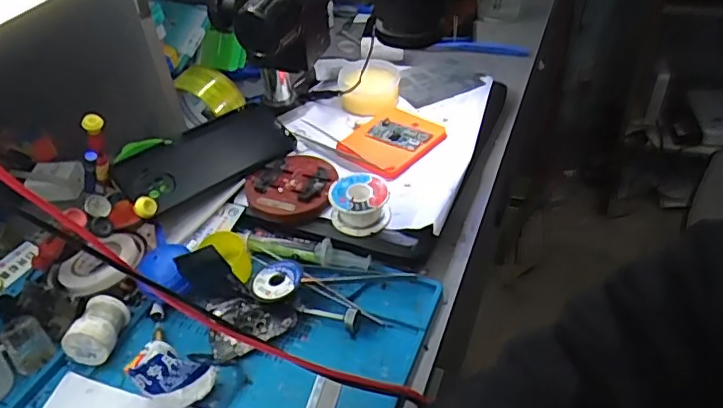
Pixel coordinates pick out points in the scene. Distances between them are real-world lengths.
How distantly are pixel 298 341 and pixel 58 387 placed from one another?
0.581ft

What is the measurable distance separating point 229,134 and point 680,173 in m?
1.45

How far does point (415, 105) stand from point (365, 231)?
0.22 metres

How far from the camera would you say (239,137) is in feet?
1.90

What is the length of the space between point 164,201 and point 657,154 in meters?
1.45

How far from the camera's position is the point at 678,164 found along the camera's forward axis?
5.221 ft

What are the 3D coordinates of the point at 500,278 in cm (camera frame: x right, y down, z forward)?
(37.1, 19.8, 151.6)

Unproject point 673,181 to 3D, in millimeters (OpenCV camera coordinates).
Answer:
(894, -64, 1632)

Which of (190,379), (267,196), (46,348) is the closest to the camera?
(190,379)

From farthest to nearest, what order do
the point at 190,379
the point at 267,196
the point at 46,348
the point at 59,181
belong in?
1. the point at 59,181
2. the point at 267,196
3. the point at 46,348
4. the point at 190,379

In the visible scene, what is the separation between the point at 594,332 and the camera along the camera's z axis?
0.38 metres

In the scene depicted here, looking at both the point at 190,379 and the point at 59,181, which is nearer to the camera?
the point at 190,379

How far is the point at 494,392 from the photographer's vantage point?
36.2cm

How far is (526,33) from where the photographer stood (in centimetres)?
97.5

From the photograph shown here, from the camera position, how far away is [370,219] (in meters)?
0.51

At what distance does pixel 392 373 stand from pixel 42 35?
1.477 ft

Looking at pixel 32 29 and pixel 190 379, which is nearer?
pixel 190 379

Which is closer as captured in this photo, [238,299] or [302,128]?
[238,299]

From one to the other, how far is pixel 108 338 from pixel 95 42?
0.28 metres

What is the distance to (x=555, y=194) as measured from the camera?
1680 millimetres

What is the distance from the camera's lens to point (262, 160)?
1.859ft

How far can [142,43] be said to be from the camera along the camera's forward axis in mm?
511

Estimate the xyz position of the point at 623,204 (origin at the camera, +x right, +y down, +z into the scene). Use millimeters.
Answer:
(779, 1, 1693)
